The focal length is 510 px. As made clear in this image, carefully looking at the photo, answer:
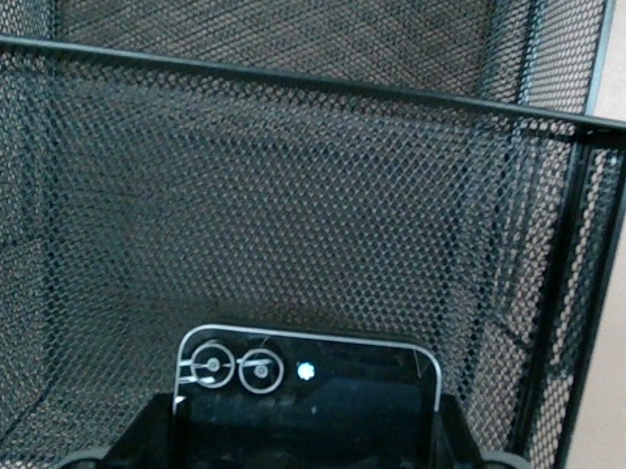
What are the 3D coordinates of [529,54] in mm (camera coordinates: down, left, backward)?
(-82, -98, -222)

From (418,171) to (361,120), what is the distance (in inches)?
1.73

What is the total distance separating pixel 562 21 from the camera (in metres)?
0.190

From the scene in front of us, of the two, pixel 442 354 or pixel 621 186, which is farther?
pixel 442 354

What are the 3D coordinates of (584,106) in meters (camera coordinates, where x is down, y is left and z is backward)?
(-0.043, -0.091, -0.164)

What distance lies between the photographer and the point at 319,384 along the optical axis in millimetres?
140

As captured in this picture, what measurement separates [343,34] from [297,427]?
8.37 inches

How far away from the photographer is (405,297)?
298mm

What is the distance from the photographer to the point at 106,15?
0.899 feet

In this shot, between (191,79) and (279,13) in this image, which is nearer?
(191,79)

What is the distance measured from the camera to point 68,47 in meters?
0.131

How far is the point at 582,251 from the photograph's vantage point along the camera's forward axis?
15.9 centimetres

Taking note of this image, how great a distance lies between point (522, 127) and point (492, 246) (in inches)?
2.92

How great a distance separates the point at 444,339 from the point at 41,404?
0.240 m

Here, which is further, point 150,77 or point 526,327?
point 526,327

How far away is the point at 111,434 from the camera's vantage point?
0.964 ft

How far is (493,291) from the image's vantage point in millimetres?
239

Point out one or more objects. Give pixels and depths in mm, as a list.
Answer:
- black phone [302,439]: 140 mm
